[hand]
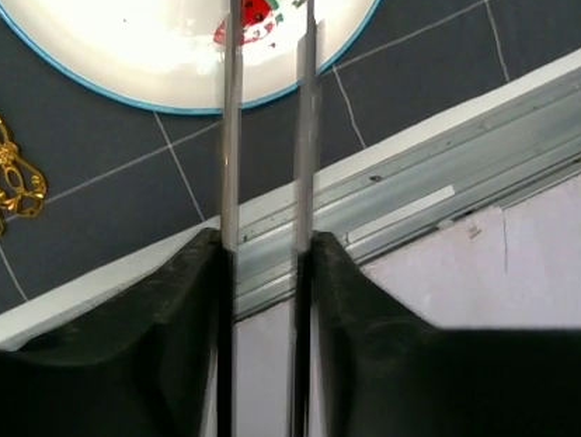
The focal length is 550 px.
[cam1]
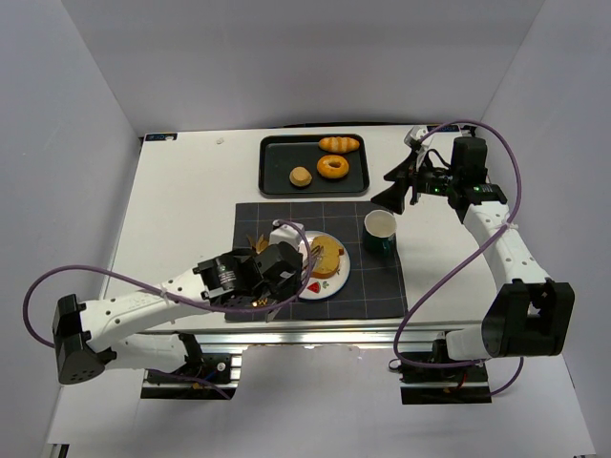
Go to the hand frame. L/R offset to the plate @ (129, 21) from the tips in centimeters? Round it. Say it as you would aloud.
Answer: seven centimetres to the left
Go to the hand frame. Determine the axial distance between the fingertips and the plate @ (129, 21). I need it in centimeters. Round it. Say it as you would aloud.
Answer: fourteen centimetres
